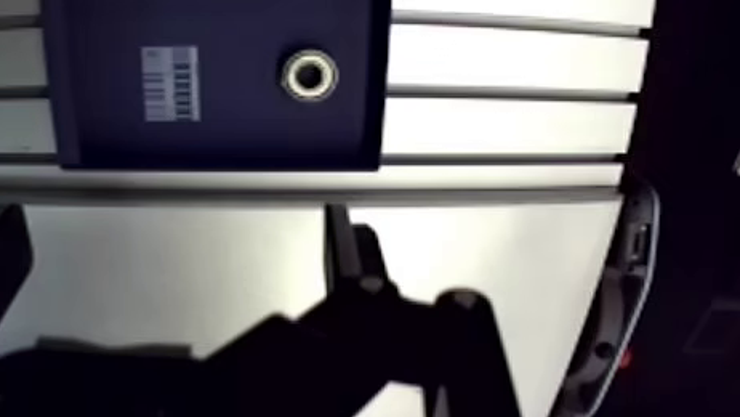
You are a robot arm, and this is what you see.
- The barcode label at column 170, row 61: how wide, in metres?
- 0.036 metres
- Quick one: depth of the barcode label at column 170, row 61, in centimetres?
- 38.3 centimetres
